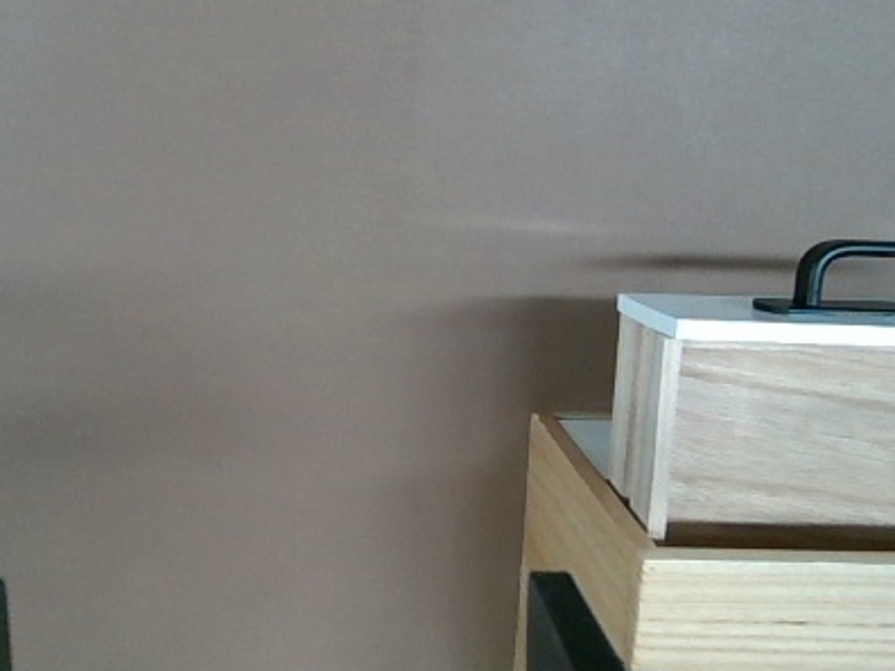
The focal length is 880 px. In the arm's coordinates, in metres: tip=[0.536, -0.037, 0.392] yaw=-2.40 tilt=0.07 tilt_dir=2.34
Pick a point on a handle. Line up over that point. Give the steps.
Handle: pixel (821, 256)
Going straight down, the gripper lands at: (311, 259)
Error right in the image ≈ 0.238 m
Error up in the image ≈ 0.021 m
Image right, in the arm's axes = (cos(yaw), sin(yaw)) = (cos(-2.40), sin(-2.40)) = (-0.737, -0.675)
Image up, in the arm's axes = (-sin(yaw), cos(yaw)) = (0.675, -0.737)
Move = error right × image right + error up × image up = 0.238 × (-0.737, -0.675) + 0.021 × (0.675, -0.737) = (-0.161, -0.176) m
New position = tip + move = (0.536, -0.037) + (-0.161, -0.176) = (0.375, -0.213) m
Length of the move = √((-0.161)² + (-0.176)²) = 0.239 m
Lined up before moving (within 0.02 m)? 0.239 ≥ 0.02, so no
